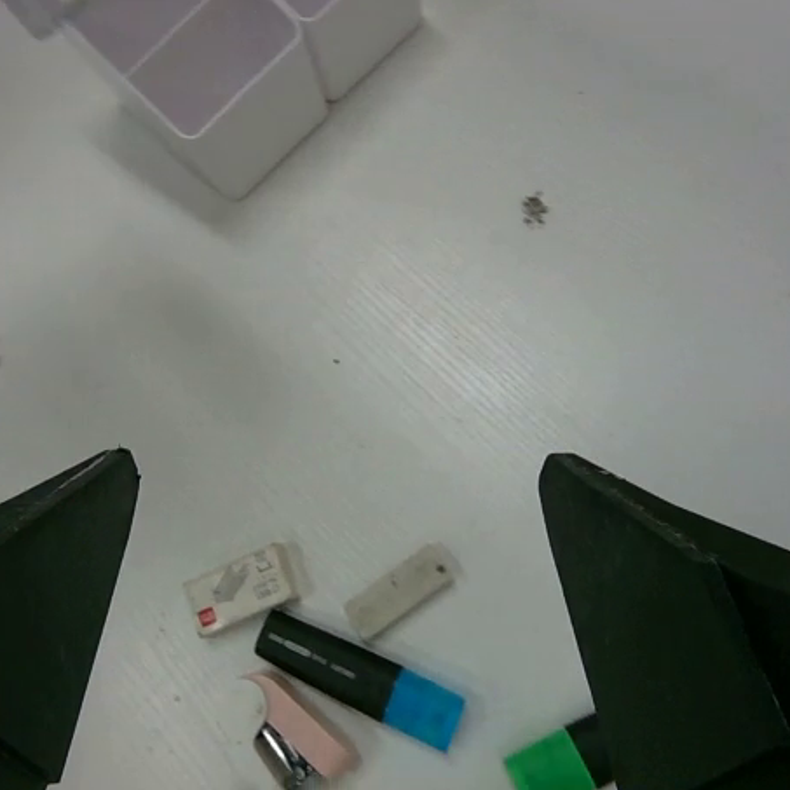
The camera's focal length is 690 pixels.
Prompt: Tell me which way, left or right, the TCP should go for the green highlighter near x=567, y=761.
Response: right

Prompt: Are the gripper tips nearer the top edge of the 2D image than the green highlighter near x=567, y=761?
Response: yes

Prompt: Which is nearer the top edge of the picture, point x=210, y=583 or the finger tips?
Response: the finger tips

